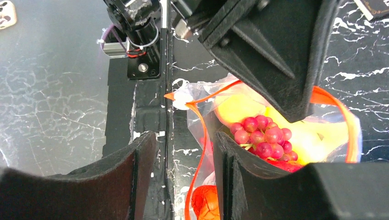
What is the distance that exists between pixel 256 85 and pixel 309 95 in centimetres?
3.1

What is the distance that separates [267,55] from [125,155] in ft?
0.298

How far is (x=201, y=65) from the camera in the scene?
0.409m

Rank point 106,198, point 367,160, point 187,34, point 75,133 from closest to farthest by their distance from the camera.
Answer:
point 106,198 < point 187,34 < point 367,160 < point 75,133

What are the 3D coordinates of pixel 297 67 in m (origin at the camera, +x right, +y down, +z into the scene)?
(0.056, -0.025, 0.109)

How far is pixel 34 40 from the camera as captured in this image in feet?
1.524

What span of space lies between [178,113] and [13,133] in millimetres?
336

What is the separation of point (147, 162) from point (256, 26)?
101 millimetres

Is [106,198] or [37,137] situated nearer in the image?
[106,198]

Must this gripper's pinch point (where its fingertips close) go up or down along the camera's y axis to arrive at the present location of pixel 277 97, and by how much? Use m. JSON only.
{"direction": "up", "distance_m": 0.027}

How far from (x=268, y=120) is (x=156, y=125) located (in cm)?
20.5

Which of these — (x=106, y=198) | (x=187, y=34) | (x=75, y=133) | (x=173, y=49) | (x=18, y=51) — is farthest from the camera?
(x=18, y=51)

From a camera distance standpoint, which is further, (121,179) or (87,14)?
(87,14)

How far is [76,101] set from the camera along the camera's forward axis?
0.405 m

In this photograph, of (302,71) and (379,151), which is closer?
(302,71)

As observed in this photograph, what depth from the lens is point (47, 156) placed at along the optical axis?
373mm

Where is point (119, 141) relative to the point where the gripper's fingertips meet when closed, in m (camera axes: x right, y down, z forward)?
(-0.132, 0.039, 0.221)

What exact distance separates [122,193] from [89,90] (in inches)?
15.32

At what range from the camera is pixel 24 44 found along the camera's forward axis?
0.463 metres

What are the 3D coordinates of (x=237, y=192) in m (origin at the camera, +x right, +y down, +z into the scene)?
(0.017, 0.032, 0.078)

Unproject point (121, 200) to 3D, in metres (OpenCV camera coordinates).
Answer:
(-0.029, 0.035, 0.078)

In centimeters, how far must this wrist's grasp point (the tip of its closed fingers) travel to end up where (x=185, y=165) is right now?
21.5

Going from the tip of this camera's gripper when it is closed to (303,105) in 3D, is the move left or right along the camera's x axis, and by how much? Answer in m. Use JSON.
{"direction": "right", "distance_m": 0.075}

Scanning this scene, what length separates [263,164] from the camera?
0.272 ft

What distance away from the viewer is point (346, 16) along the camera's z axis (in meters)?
0.420

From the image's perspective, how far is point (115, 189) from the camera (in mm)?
71

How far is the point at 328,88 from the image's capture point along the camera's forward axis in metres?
0.374
